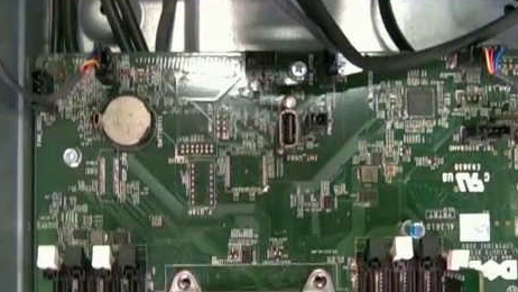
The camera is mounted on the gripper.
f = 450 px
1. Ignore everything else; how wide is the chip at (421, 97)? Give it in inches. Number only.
0.5
